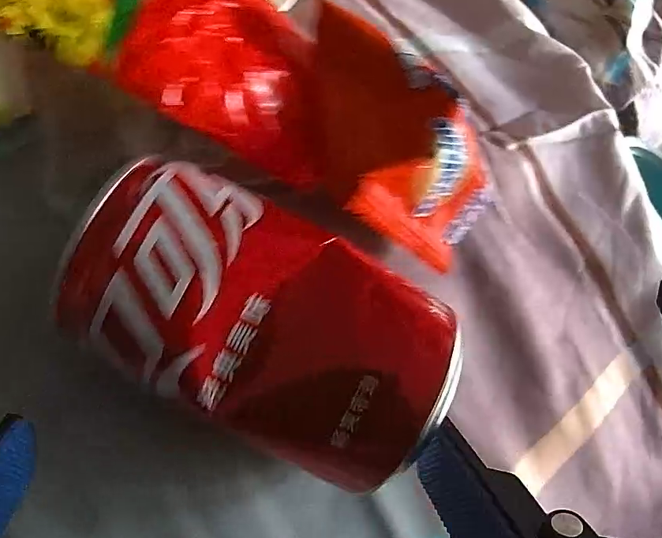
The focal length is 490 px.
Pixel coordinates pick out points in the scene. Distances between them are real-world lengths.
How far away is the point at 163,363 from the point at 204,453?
0.045 meters

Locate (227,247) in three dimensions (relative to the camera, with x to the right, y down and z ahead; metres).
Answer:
(-0.022, -0.005, 0.103)

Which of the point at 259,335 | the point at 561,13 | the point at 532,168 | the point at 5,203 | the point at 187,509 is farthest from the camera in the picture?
the point at 561,13

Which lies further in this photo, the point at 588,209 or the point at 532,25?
the point at 532,25

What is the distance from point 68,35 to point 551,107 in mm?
255

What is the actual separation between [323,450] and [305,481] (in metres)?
0.041

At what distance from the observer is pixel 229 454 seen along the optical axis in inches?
5.16

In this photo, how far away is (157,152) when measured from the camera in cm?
16.9

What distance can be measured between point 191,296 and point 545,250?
172 millimetres

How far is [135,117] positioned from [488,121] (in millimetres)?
173

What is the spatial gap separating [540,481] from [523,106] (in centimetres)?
19.7

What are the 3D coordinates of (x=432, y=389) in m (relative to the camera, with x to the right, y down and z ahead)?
(0.023, 0.025, 0.101)

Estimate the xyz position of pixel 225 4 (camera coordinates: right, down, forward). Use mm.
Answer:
(-31, -90, 143)

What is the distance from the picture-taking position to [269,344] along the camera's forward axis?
0.327ft

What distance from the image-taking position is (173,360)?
0.098 m

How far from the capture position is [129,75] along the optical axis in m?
0.123

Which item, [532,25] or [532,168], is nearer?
[532,168]

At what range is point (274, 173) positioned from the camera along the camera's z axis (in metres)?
0.152

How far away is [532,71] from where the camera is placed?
27.7cm

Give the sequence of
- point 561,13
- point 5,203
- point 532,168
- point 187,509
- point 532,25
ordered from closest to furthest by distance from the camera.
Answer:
point 187,509, point 5,203, point 532,168, point 532,25, point 561,13

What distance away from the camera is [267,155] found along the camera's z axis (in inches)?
5.78

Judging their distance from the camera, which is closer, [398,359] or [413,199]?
[398,359]

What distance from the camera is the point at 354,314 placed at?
0.104 meters
